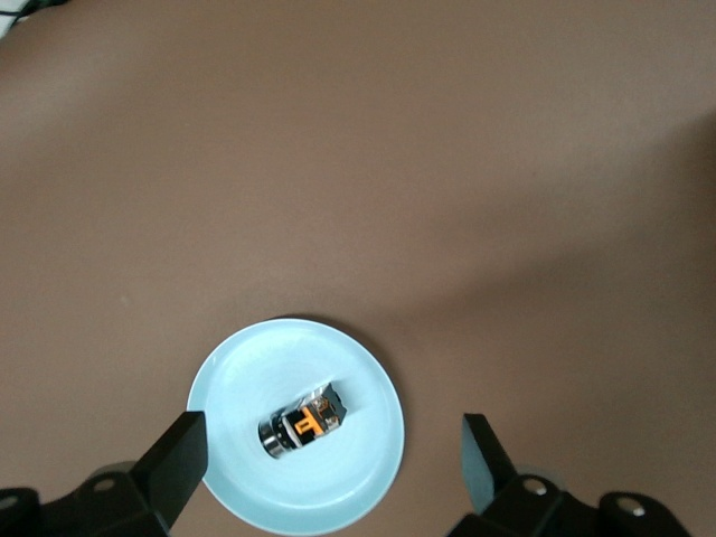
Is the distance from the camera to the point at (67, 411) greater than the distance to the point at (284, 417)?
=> Yes
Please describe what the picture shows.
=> A small black, orange and clear object rests on a round light blue plate on a plain brown surface, with two black gripper fingers visible at the lower edge.
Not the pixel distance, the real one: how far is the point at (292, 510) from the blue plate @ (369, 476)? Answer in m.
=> 0.077 m
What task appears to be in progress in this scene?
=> Possibly picking or placing a small object
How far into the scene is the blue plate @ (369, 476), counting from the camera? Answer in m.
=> 0.365 m
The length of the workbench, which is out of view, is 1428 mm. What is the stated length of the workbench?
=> 1428 mm
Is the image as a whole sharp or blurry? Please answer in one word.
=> Sharp
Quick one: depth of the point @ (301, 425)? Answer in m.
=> 0.341 m
